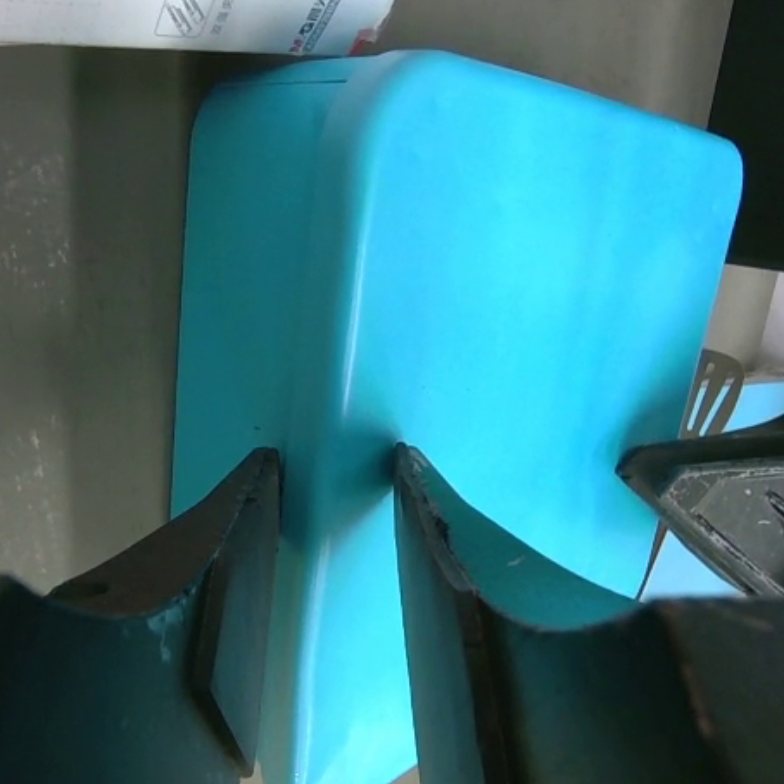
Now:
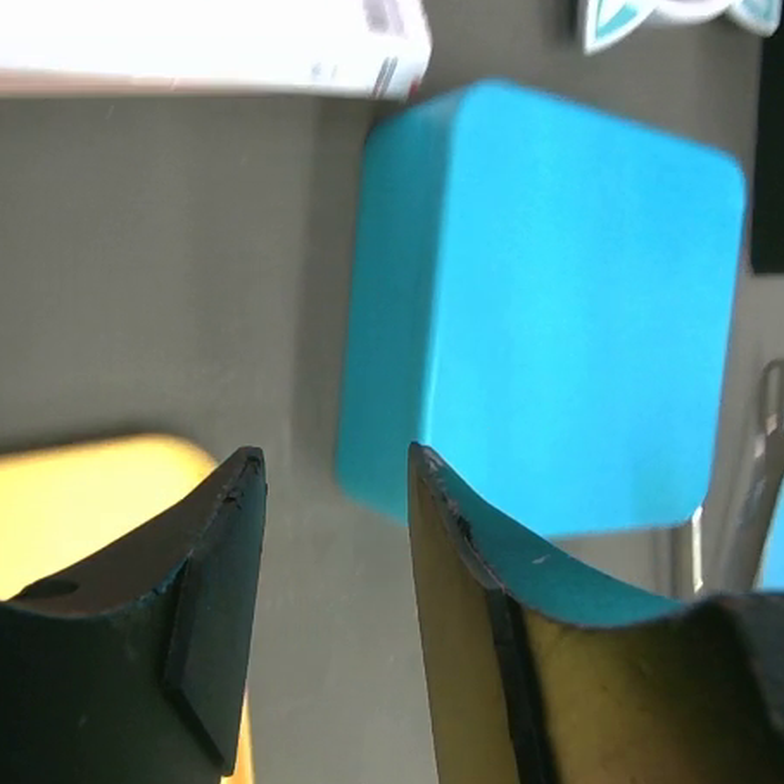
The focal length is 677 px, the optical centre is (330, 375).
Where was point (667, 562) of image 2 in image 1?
hidden
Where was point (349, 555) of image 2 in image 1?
hidden
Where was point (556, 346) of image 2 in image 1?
[546, 471]
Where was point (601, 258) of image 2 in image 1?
[612, 335]
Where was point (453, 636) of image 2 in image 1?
on the gripper
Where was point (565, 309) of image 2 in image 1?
[563, 419]
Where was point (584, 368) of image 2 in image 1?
[571, 488]
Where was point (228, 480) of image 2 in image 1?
on the gripper
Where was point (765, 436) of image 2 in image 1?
hidden
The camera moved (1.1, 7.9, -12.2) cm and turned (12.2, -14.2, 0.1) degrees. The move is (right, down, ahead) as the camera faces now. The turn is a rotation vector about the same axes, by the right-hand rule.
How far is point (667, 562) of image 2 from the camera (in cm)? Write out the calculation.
Same point in image 1: hidden, so can't triangulate
Depth by eye: about 45.1 cm
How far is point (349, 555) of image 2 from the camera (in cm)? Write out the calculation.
Same point in image 1: hidden, so can't triangulate
Depth by eye: about 32.4 cm
